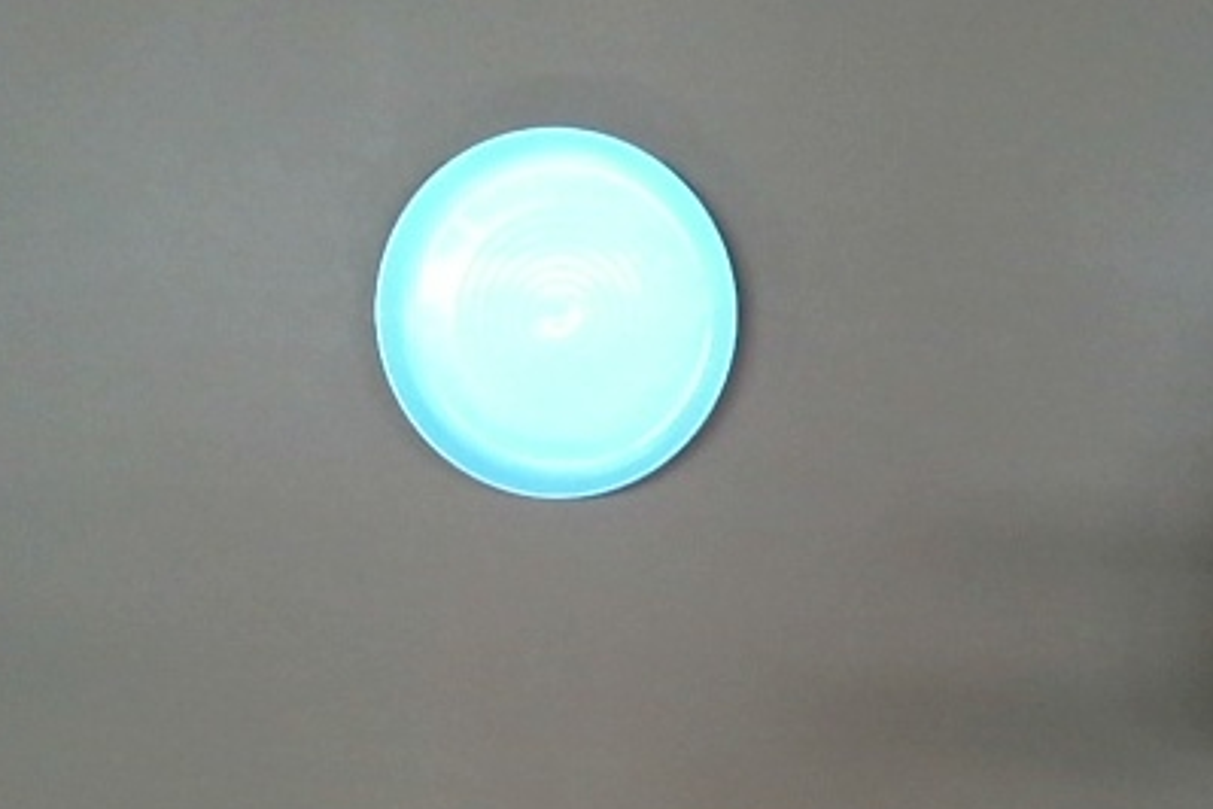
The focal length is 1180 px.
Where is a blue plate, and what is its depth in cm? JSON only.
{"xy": [557, 290], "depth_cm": 60.6}
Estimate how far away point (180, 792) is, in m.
0.671
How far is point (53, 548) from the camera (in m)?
0.650
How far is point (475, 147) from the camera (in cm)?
58.5
